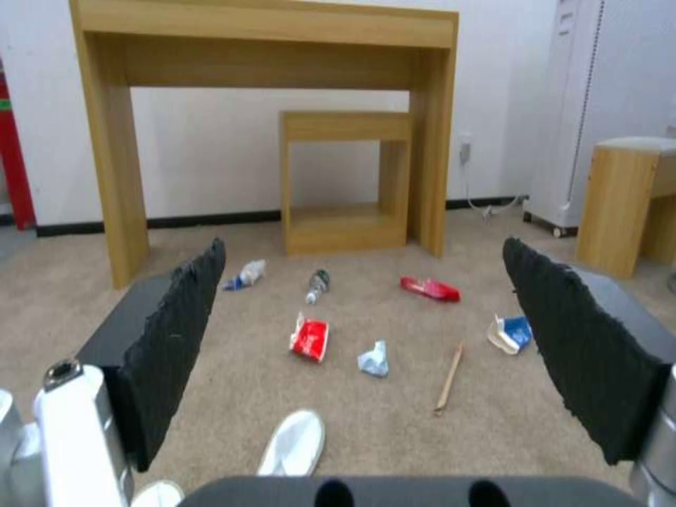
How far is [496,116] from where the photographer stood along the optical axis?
217.2 cm

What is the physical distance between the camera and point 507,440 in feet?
2.415

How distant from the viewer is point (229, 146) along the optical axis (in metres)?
1.857

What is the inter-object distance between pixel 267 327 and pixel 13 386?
644 millimetres

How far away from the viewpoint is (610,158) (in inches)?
55.72

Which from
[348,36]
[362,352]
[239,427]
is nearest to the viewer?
[239,427]

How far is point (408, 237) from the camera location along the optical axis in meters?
1.784

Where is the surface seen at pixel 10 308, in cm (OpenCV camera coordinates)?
(-112.9, 14.1, 114.4)

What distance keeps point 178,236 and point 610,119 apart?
7.321 feet

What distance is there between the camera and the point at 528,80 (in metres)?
2.158

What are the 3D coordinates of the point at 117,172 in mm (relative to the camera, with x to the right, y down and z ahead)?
(-856, -234, 1287)

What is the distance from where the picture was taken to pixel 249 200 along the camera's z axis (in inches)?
76.13

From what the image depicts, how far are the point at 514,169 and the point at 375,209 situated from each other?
1.094 metres

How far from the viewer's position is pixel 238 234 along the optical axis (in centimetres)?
179.3

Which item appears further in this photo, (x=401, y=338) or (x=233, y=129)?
(x=233, y=129)

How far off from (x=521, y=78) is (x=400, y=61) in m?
0.989

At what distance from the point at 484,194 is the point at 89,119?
215.9 centimetres

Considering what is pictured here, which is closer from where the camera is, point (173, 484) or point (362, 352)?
point (173, 484)

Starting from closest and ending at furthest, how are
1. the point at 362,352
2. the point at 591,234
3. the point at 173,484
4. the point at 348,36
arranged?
the point at 173,484 → the point at 362,352 → the point at 348,36 → the point at 591,234

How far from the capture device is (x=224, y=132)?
1.838 metres

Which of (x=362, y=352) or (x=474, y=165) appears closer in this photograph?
(x=362, y=352)

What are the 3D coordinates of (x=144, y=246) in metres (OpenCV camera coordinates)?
(-0.905, -0.025, 1.551)

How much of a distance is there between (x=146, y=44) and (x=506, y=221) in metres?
2.009
